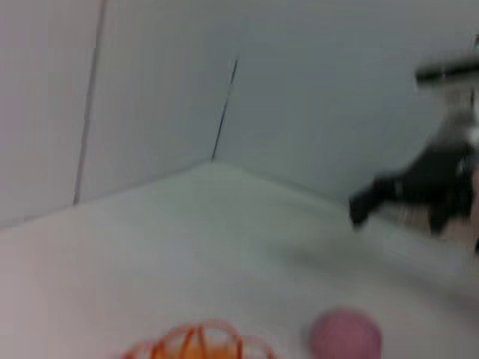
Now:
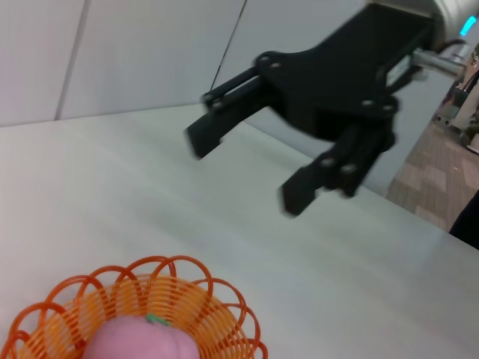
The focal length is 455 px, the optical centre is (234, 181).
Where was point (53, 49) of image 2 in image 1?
[65, 143]
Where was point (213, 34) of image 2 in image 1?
[210, 96]
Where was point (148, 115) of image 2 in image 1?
[159, 183]
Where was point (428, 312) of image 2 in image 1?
[460, 340]
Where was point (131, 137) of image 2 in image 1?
[146, 208]
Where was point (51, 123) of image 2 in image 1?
[70, 209]
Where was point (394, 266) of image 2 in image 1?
[419, 298]
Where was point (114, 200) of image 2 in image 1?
[138, 275]
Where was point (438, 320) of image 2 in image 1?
[471, 347]
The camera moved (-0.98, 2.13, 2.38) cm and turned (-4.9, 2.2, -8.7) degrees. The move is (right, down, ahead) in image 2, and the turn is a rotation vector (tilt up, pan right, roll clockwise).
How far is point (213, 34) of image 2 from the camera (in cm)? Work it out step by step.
In image 1: (210, 96)
Lens distortion: small
Without the rotation = (210, 96) rotated by (4.9, -2.2, 8.7) degrees = (208, 51)
Parallax in y = 51 - 34 = 17 px
Pixels from centre = 51 - 181 = -130 px
Depth = (focal length × move down - pixels from centre × move ahead) / parallax = (455 × 2.13 - (-130) × 2.38) / 17 = (969.15 - (-309.4)) / 17 = 1278.55 / 17 = 75.2 cm
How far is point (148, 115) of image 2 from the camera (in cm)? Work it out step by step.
In image 1: (159, 183)
Lens distortion: small
Without the rotation = (159, 183) rotated by (4.9, -2.2, 8.7) degrees = (144, 131)
Parallax in y = 131 - 115 = 16 px
Pixels from centre = 131 - 181 = -50 px
Depth = (focal length × move down - pixels from centre × move ahead) / parallax = (455 × 2.13 - (-50) × 2.38) / 16 = (969.15 - (-119)) / 16 = 1088.15 / 16 = 68.0 cm
